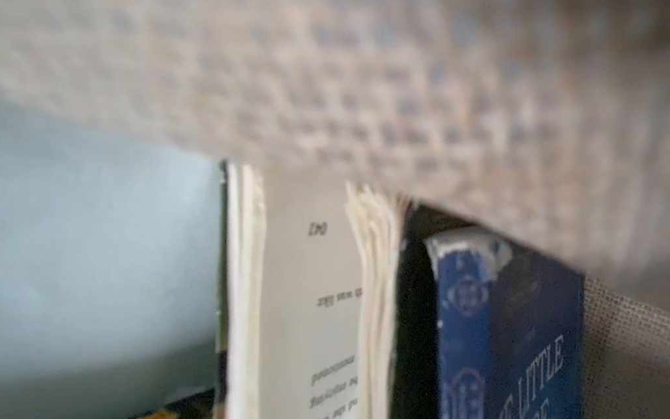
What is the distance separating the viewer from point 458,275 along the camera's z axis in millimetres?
74

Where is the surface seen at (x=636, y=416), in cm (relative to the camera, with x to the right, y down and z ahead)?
(12.9, 8.3, 16.0)

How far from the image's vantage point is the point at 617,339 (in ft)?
0.545

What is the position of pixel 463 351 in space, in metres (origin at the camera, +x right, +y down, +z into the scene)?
(0.023, 0.023, 0.074)

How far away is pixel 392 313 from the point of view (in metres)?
0.096

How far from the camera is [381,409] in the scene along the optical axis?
0.098m

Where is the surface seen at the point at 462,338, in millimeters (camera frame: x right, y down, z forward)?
(22, 21, 74)

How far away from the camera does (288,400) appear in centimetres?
10.1

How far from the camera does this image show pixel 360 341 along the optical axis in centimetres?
10.8

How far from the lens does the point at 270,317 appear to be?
9.6cm

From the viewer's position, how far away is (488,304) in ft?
0.241

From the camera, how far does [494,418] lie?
0.079 m
